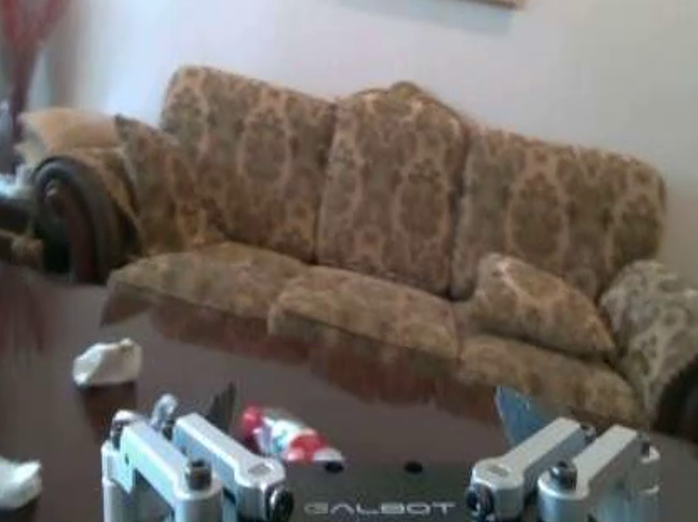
How much farther than the surface at column 96, row 307 is the surface at column 636, row 72 from the camera? In metres, please. Return JSON. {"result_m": 1.10}
Does the camera see the surface at column 141, row 184 at a greater distance than the surface at column 499, row 367? Return JSON. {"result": true}
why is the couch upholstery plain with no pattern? It isn't plain, it has an ornate pattern
the depth at the point seen at column 278, row 434? In metres, please. Return JSON. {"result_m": 0.74}
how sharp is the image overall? Soft and a bit blurry
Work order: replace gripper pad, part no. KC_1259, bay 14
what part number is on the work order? KC_1259
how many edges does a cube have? 12
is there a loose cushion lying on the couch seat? Yes, there's a patterned cushion on the seat.
How far does the point seen at column 278, row 434 sit from the surface at column 141, row 184? In metres, please. Return JSON. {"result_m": 1.28}
